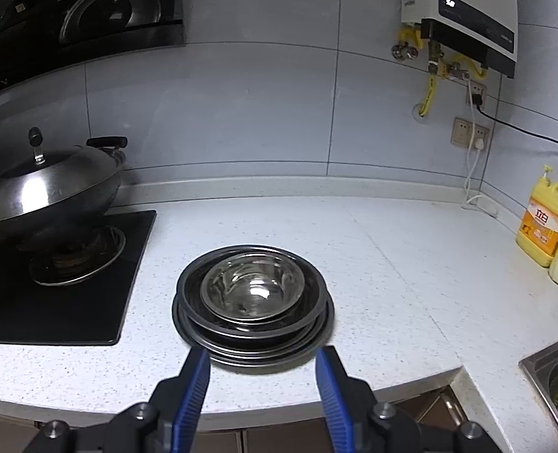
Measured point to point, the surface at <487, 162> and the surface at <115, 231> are 44.5 inches apart.
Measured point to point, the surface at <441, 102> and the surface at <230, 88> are 23.3 inches apart.
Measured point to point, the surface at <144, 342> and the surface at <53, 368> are 5.2 inches apart.
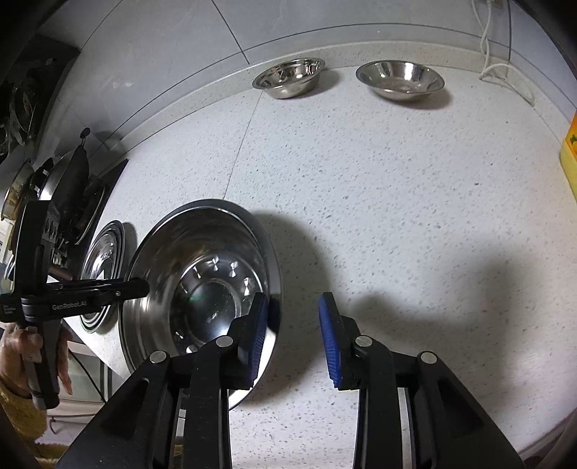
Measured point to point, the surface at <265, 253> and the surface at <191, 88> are 19.8 inches apart.
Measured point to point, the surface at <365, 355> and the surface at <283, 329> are 4.4 inches apart.
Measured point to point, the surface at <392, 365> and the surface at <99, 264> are 18.7 inches apart.
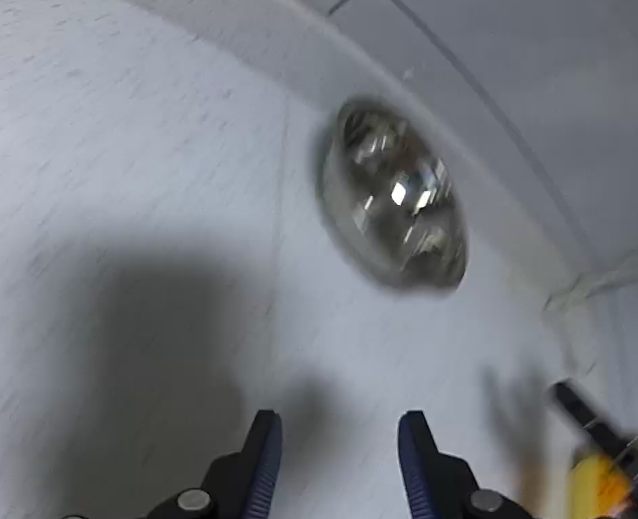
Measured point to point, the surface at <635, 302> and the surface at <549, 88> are 18.7 inches apart.
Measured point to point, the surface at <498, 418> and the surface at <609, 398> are 13.4 inches apart.
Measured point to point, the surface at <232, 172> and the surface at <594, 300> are 24.9 inches apart.
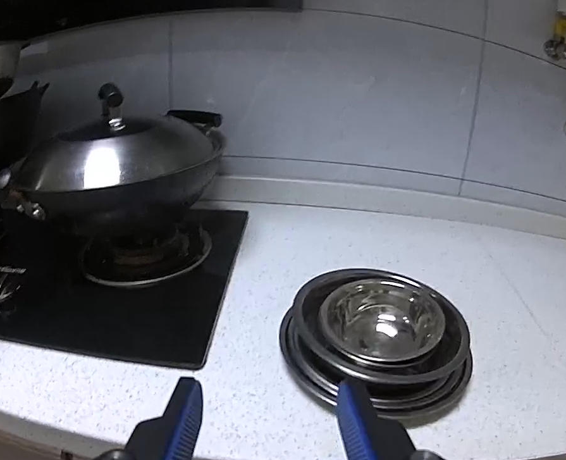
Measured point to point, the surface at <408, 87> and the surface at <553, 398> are 22.9 inches apart.
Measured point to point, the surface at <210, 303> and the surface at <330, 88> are 18.2 inches apart.
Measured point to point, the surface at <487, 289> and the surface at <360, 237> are 9.2 inches apart.
